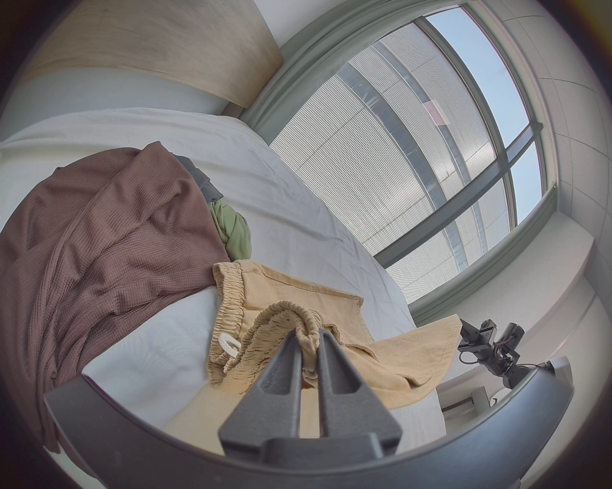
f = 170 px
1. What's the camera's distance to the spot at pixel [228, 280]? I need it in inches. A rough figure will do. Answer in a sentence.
Relative to the camera, the spot at pixel [228, 280] sits at a depth of 7 in.
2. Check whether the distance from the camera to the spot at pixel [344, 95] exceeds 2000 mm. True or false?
false
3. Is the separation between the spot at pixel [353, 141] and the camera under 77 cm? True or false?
false
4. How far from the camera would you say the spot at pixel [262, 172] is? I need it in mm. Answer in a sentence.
Measured from the camera, the spot at pixel [262, 172] is 601 mm away.
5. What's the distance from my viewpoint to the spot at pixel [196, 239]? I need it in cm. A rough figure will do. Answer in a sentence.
In camera coordinates, the spot at pixel [196, 239] has a depth of 20 cm.
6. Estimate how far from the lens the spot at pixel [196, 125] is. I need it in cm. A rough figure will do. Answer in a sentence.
Relative to the camera, the spot at pixel [196, 125] sits at a depth of 42 cm.
